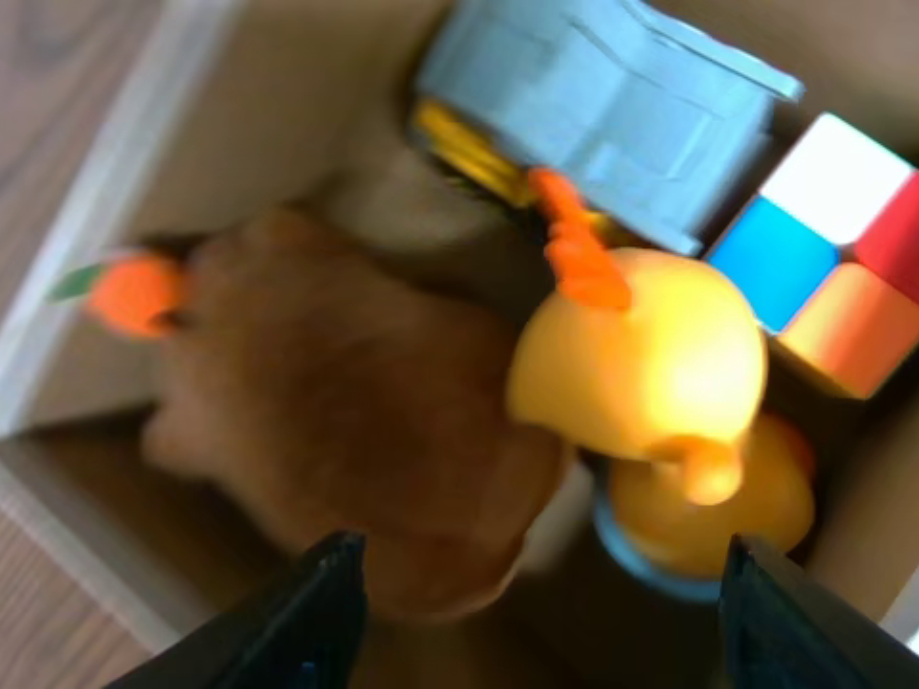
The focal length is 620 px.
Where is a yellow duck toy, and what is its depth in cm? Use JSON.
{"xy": [636, 379], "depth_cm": 12.8}
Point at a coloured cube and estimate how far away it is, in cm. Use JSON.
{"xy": [772, 257], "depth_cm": 14.7}
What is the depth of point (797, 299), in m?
0.146
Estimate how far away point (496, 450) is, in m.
0.139
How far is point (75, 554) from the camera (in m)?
0.136
